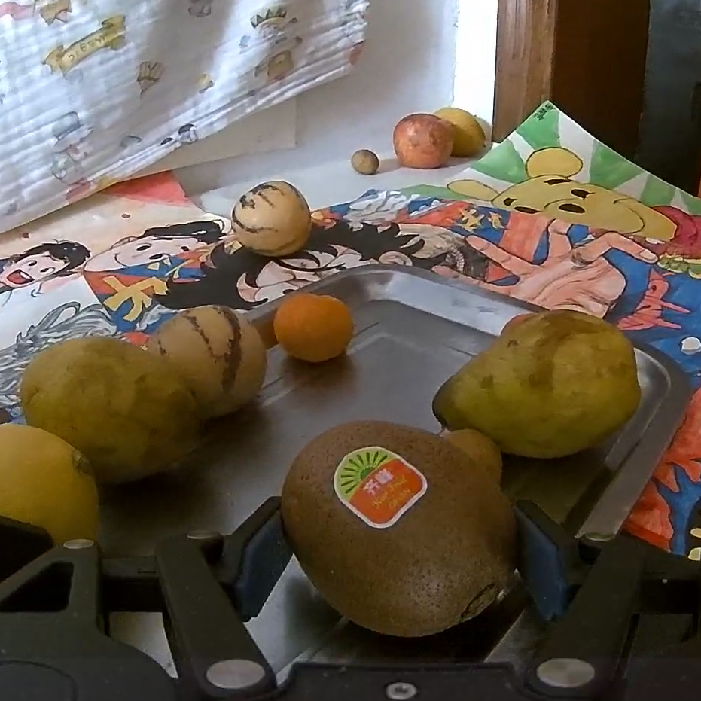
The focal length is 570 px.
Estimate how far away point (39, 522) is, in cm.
12.6
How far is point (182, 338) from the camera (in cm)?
20.0
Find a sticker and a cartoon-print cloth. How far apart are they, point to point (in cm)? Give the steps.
Sticker: at (376, 483), depth ≈ 12.2 cm
Cartoon-print cloth: at (12, 32), depth ≈ 29.0 cm
Offset across the image ≈ 40.6 cm
Depth offset = 29.0 - 12.2 = 16.8 cm
Total distance = √(offset across the image² + depth offset²) = √(40.6² + 16.8²) = 43.9 cm
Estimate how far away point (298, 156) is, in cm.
55.0
